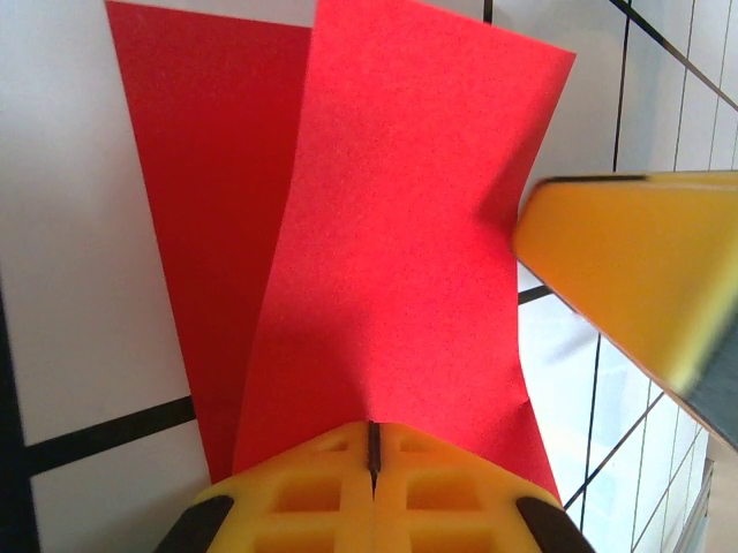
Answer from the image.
measured depth of the sheet @ 391,230 - 84 millimeters
nearer the camera, the point at 672,383 or the point at 590,16 - the point at 672,383
the point at 639,453 farther than the point at 668,373 by - 188 millimeters
